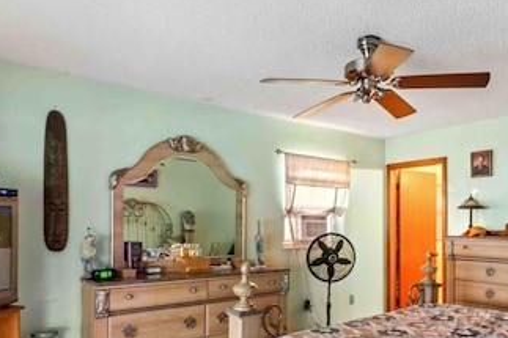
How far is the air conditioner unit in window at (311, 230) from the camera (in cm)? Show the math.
Endpoints: (299, 228), (327, 228)
Actual size ≈ 29.7 cm
Size in the image = 327 − 299 = 28 px
Focal length ≈ 420 px
Distance from the camera = focal length × actual size ÷ size in the image = 420 × 29.7 ÷ 28 = 445.5 cm
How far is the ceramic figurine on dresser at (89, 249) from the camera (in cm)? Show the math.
Endpoints: (86, 228), (90, 275)
Actual size ≈ 33.3 cm
Size in the image = √((90 − 86)² + (275 − 228)²) = 47 px
Distance from the camera = focal length × actual size ÷ size in the image = 420 × 33.3 ÷ 47 = 297.6 cm
